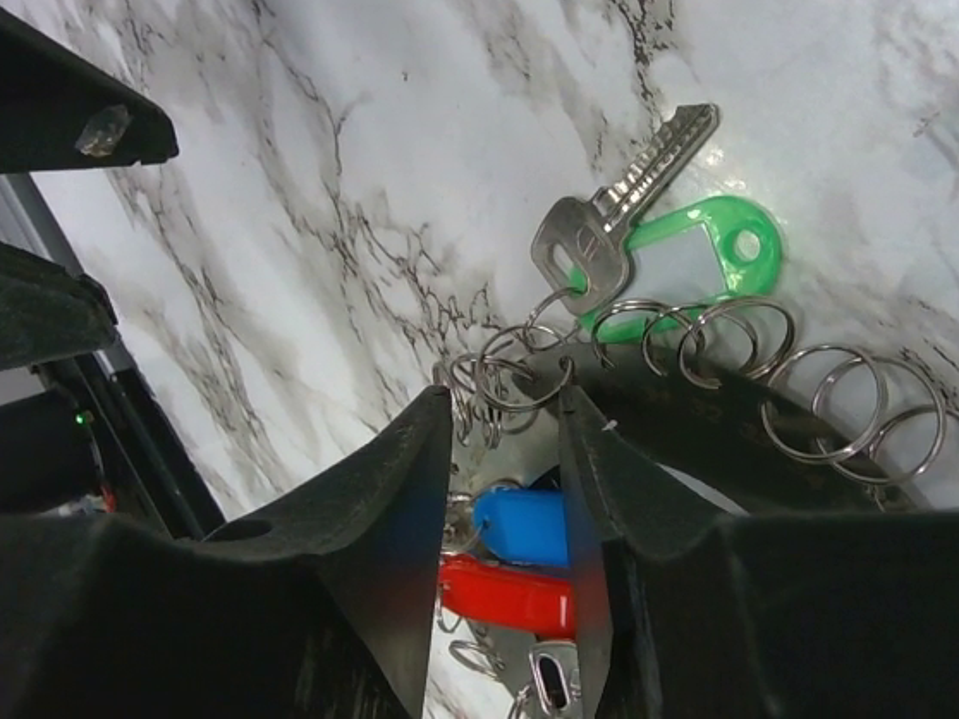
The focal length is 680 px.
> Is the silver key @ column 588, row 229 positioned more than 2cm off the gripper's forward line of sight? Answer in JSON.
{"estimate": true}
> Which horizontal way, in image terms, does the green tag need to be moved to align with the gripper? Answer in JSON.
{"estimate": "left"}
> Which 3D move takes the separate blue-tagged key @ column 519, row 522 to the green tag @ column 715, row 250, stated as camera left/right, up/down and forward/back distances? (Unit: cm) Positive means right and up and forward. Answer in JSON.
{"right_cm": 3.9, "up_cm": 6.5, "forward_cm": -3.8}
